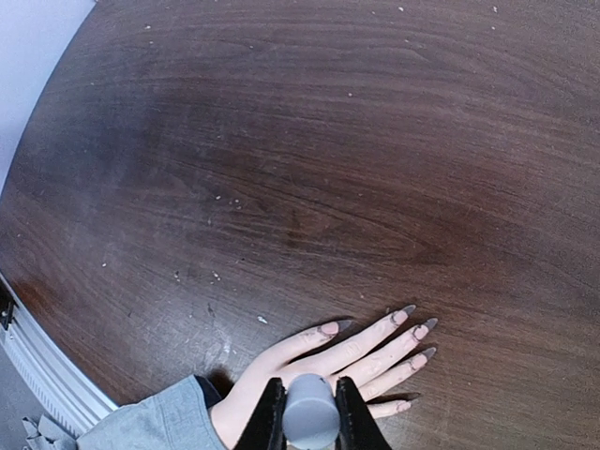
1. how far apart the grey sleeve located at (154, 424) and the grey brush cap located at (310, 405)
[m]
about 0.255 m
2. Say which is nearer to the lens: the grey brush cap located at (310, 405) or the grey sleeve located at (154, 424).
the grey brush cap
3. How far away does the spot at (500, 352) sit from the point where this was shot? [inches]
about 8.0 in
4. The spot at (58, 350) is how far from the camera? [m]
about 0.339 m
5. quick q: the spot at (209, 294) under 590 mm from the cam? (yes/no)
yes
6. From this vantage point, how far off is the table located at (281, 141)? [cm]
about 29.7 cm
